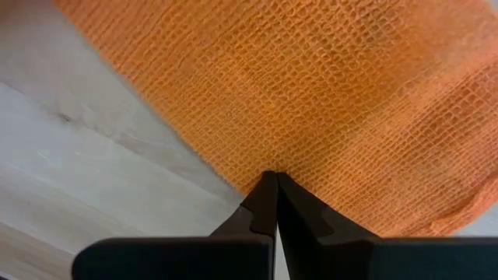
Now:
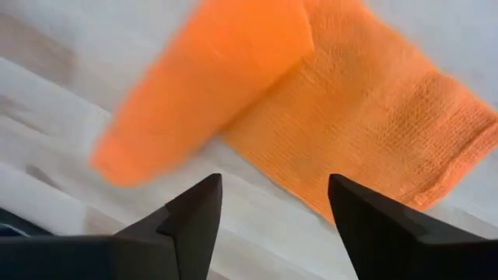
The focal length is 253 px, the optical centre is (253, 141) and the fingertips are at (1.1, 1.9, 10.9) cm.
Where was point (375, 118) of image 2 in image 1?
[398, 122]
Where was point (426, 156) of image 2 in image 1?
[455, 174]
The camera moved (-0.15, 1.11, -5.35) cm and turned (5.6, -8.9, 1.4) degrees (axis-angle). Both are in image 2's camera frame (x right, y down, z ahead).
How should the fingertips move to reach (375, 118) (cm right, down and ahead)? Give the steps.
In image 1: (398, 122)
Lens distortion: small
With the camera's turn undone = (398, 122) rotated by (-5.6, 8.9, -1.4) degrees = (455, 142)
Disparity in x = 455 - 375 = 80 px
Pixels from centre = 455 - 253 = 202 px
Depth = (focal length · move right - pixels from centre · move ahead) / disparity = (253 · (-0.15) - 202 · (-5.35)) / 80 = (-37.95 - (-1080.7)) / 80 = 1042.75 / 80 = 13.0 cm
Right of the camera = (x - centre x) · depth / focal length = (375 - 253) · 13.0 / 253 = 6.3 cm
Down from the camera = (y - centre y) · depth / focal length = (118 - 141) · 13.0 / 253 = -1.2 cm
From the fingertips = (right, down, depth) - fingertips = (6.3, -1.2, 13.0) - (1.1, 1.9, 10.9) = (5.2, -3.1, 2.1) cm
Would the fingertips close on that exact spot? no
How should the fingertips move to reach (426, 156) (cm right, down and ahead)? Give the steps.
In image 1: (455, 174)
Lens distortion: small
With the camera's turn undone = (455, 174) rotated by (-5.6, 8.9, -1.4) degrees = (535, 201)
Disparity in x = 535 - 426 = 109 px
Pixels from centre = 535 - 253 = 282 px
Depth = (focal length · move right - pixels from centre · move ahead) / disparity = (253 · (-0.15) - 282 · (-5.35)) / 109 = (-37.95 - (-1508.7)) / 109 = 1470.75 / 109 = 13.5 cm
Right of the camera = (x - centre x) · depth / focal length = (426 - 253) · 13.5 / 253 = 9.2 cm
Down from the camera = (y - centre y) · depth / focal length = (156 - 141) · 13.5 / 253 = 0.8 cm
From the fingertips = (right, down, depth) - fingertips = (9.2, 0.8, 13.5) - (1.1, 1.9, 10.9) = (8.1, -1.1, 2.6) cm
Would the fingertips close on that exact spot? no
